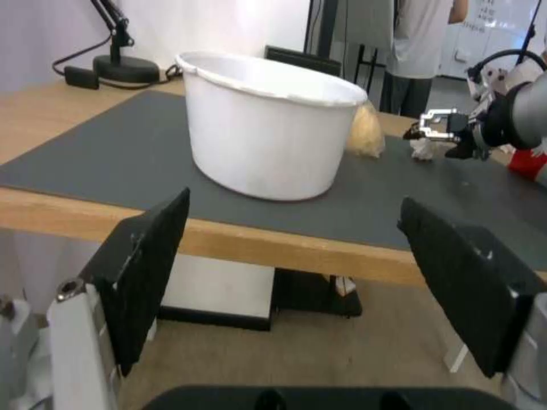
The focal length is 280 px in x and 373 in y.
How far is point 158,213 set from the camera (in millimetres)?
103

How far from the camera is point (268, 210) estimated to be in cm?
28.6

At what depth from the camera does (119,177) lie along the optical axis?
0.283 m

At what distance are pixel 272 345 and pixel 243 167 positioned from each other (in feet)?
3.201

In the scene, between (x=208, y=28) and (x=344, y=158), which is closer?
(x=344, y=158)

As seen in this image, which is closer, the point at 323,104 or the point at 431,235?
the point at 431,235

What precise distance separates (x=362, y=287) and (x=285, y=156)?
4.564 feet

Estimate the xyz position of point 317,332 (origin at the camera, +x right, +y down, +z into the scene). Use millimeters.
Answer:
(198, 419, 1235)

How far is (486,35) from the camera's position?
2.816 m

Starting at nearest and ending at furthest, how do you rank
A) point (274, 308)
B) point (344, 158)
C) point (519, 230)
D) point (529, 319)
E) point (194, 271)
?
1. point (529, 319)
2. point (519, 230)
3. point (344, 158)
4. point (194, 271)
5. point (274, 308)

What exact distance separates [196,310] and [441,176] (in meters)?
0.982

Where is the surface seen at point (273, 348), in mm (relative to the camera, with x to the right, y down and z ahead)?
(2, 436, 1134)

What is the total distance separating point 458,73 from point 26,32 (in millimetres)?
3509

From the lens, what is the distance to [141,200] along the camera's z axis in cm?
25.9

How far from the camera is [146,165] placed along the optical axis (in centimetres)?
31.3

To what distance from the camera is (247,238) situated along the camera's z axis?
0.251 metres

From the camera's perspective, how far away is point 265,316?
1178 mm

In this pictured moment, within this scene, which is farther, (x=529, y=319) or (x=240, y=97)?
(x=240, y=97)

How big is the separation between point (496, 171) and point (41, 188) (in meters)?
0.714

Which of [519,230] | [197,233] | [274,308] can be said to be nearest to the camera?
[197,233]

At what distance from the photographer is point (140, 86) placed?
1.898 ft

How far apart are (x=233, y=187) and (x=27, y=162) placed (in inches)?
8.06

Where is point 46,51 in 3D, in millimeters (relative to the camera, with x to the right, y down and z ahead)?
(-653, -336, 787)
